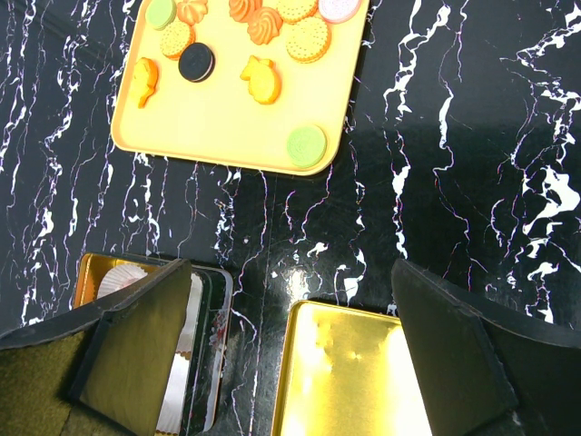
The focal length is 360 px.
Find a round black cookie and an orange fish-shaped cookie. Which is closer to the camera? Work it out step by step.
Round black cookie: pixel (196, 59), depth ≈ 42.1 cm
Orange fish-shaped cookie: pixel (263, 79), depth ≈ 37.6 cm
Compare the depths: 37.6 < 42.1
Closer: orange fish-shaped cookie
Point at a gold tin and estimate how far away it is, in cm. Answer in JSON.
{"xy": [348, 381], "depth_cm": 32.9}
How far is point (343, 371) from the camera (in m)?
0.331
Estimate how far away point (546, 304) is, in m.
0.280
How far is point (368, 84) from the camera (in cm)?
35.4
